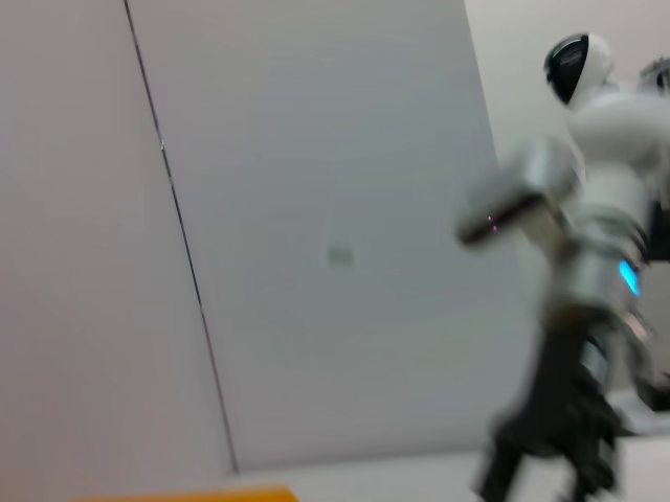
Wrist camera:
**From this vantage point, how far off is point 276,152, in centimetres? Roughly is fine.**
78 cm

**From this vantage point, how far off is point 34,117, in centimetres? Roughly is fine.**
61 cm

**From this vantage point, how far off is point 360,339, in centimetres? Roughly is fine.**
78 cm

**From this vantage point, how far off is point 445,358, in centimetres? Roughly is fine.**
76 cm

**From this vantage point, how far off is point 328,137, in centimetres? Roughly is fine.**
76 cm

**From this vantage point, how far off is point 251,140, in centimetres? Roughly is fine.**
78 cm

